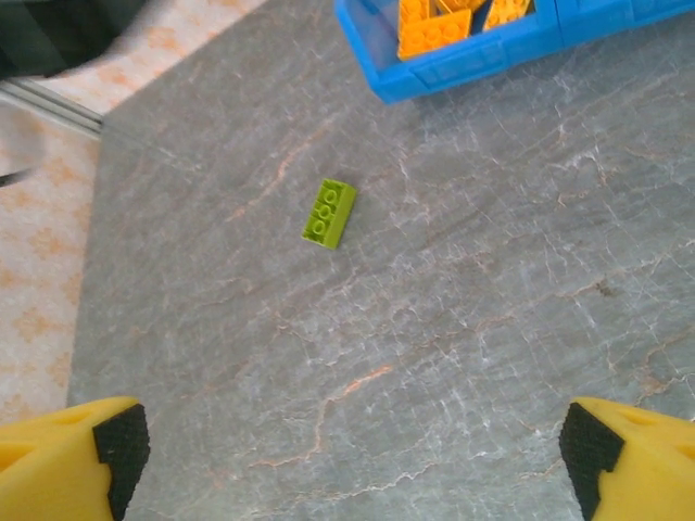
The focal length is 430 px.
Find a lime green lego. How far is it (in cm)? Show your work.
Location: (337, 195)
Opposite edges: (318, 243), (341, 182)
Size in pixels = √((341 - 318)² + (243 - 182)²) = 65 px
Actual size ≈ 6.4 cm
Depth = focal length · actual size / size in pixels = 430 · 6.4 / 65 = 42.3 cm
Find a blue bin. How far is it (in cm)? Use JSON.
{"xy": [566, 24], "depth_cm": 29.1}
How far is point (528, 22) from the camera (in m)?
0.303
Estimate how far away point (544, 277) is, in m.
0.313
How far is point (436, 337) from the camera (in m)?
0.349
